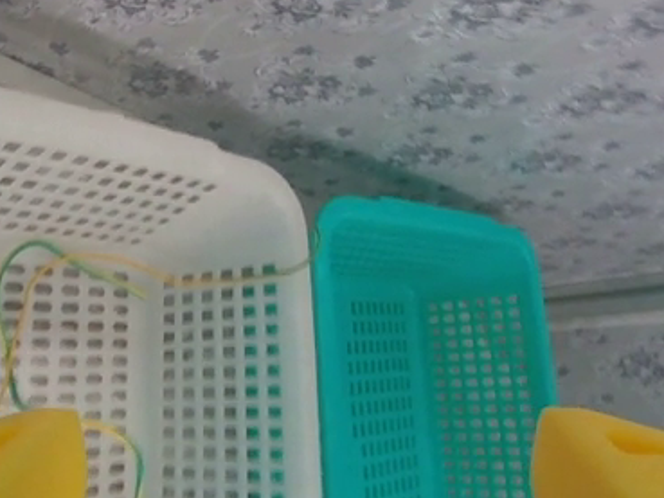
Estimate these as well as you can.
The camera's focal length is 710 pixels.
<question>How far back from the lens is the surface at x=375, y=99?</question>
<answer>42.3 centimeters</answer>
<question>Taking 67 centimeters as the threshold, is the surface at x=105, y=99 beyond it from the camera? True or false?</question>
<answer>false</answer>
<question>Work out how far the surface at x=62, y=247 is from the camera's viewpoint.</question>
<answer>37.9 centimeters</answer>
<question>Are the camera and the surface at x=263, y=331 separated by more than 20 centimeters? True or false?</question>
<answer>true</answer>
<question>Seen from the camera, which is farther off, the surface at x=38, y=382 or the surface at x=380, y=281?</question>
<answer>the surface at x=380, y=281</answer>
